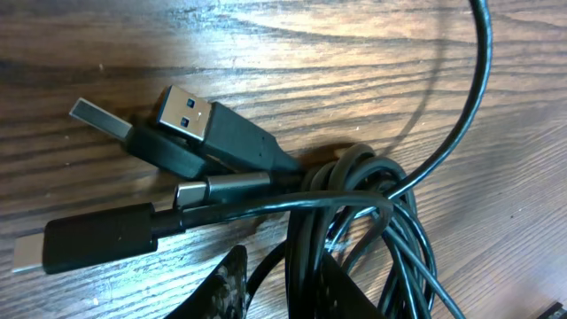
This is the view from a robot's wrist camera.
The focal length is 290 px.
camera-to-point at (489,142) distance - 17.2 cm
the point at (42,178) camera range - 7.6 cm
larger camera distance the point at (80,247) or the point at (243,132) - The point at (243,132)
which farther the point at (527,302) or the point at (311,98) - The point at (527,302)
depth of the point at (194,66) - 8.3 cm
